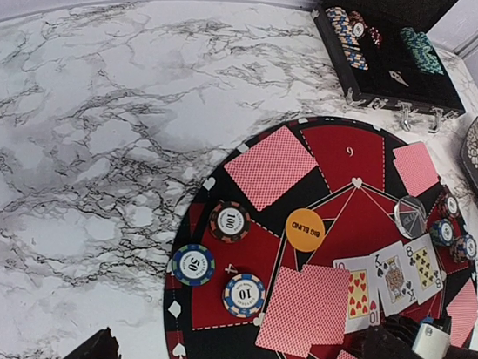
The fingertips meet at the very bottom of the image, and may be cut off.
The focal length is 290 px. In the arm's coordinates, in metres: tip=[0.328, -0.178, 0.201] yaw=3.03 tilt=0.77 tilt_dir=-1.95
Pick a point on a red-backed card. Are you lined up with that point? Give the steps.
Red-backed card: pixel (325, 287)
Spot straight below the gripper: (191, 308)
Offset right in the image ≈ 0.146 m
Offset up in the image ≈ 0.016 m
Image right, in the arm's axes = (cos(yaw), sin(yaw)) = (cos(3.03), sin(3.03)) = (-0.994, 0.111)
Image up, in the arm's axes = (-sin(yaw), cos(yaw)) = (-0.111, -0.994)
Move = offset right * image right + offset up * image up = 0.146 * (-0.994, 0.111) + 0.016 * (-0.111, -0.994) = (-0.147, 0.000) m
New position = tip + move = (0.328, -0.178) + (-0.147, 0.000) = (0.181, -0.178) m
Distance to move = sqrt((-0.147)^2 + 0.000^2) = 0.147 m
Lined up (within 0.02 m)? 0.147 >= 0.02, so no
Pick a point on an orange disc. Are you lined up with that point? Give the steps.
Orange disc: pixel (304, 224)
Spot straight below the gripper: (191, 308)
Offset right in the image ≈ 0.122 m
Offset up in the image ≈ 0.088 m
Image right, in the arm's axes = (cos(yaw), sin(yaw)) = (cos(3.03), sin(3.03)) = (-0.994, 0.111)
Image up, in the arm's axes = (-sin(yaw), cos(yaw)) = (-0.111, -0.994)
Move = offset right * image right + offset up * image up = 0.122 * (-0.994, 0.111) + 0.088 * (-0.111, -0.994) = (-0.131, -0.074) m
New position = tip + move = (0.328, -0.178) + (-0.131, -0.074) = (0.197, -0.252) m
Distance to move = sqrt((-0.131)^2 + (-0.074)^2) = 0.150 m
Lined up (within 0.02 m)? 0.150 >= 0.02, so no
